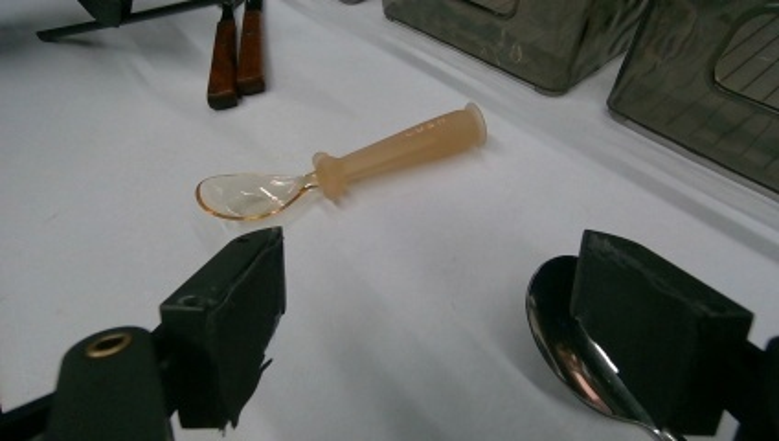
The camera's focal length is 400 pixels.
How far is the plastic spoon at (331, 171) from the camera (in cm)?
18.2
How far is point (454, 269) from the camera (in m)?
0.151
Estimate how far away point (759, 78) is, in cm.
14.4
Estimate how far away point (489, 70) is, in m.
0.230
